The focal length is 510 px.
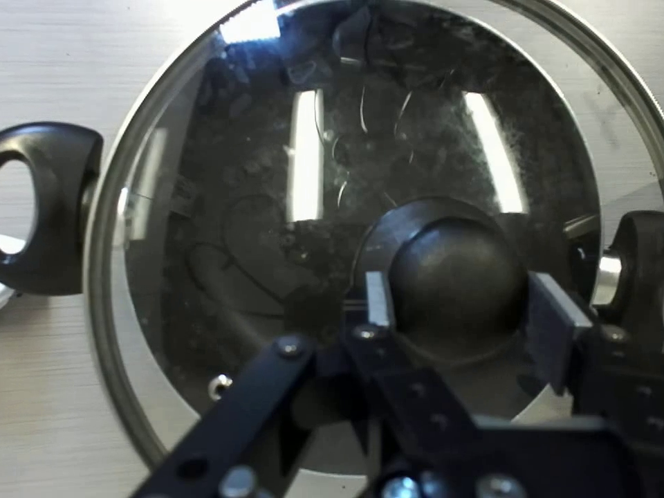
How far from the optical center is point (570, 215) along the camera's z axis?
0.725ft

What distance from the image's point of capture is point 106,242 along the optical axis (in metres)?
0.220

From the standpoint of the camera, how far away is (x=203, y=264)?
0.715ft

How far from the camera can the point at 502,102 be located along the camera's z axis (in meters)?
0.215

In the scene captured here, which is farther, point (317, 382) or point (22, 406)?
point (22, 406)

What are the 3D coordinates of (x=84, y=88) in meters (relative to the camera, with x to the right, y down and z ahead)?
(-0.160, -0.105, 0.342)

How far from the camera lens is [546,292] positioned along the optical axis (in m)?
0.146

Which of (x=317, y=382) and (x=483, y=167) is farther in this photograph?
(x=483, y=167)

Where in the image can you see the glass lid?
(250, 242)

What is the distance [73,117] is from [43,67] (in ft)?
0.115

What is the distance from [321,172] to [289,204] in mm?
19

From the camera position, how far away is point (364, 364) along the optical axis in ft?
0.374

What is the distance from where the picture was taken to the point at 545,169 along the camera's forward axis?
0.715 ft

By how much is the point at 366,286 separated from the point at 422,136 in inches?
3.27

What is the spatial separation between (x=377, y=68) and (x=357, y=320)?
0.390 ft

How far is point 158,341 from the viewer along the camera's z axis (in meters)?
0.221

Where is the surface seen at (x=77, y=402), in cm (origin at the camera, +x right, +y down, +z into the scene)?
(-18.2, 11.0, 37.7)

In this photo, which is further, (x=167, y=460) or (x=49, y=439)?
(x=49, y=439)
